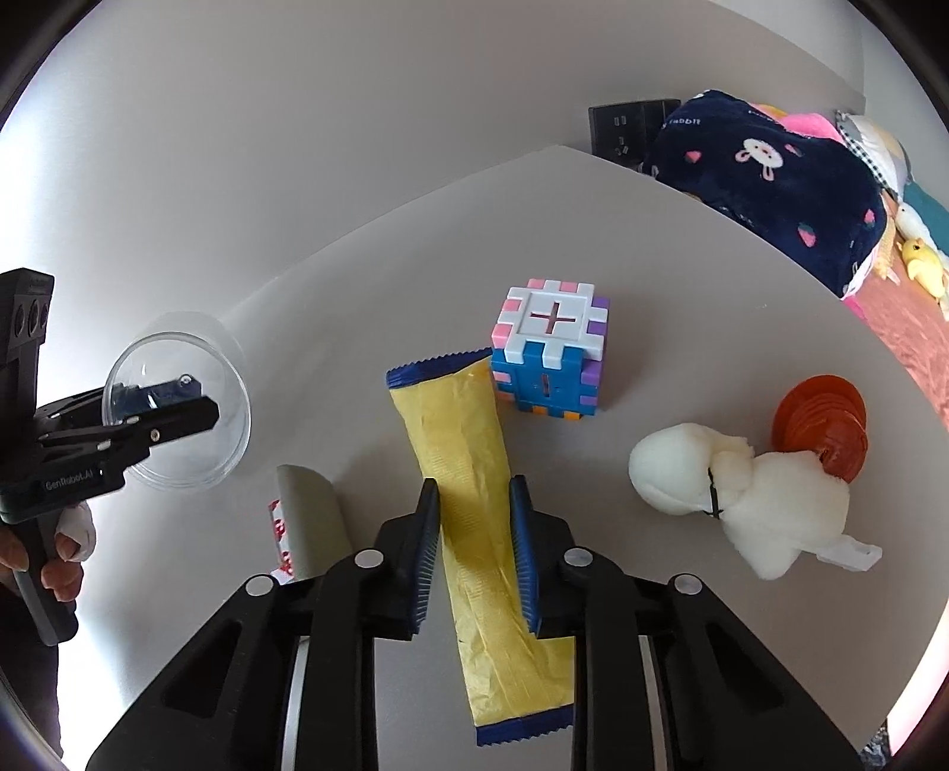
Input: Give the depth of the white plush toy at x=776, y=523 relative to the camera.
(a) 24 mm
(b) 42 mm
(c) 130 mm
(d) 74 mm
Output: (d)
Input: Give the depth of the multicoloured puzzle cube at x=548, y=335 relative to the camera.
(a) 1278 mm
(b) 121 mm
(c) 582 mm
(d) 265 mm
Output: (b)
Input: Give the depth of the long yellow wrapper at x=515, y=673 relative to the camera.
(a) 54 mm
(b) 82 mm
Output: (b)
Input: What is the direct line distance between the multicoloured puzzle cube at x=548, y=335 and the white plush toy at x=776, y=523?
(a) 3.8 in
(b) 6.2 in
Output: (a)
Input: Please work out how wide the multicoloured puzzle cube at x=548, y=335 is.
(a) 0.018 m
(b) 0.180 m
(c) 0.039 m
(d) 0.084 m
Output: (c)
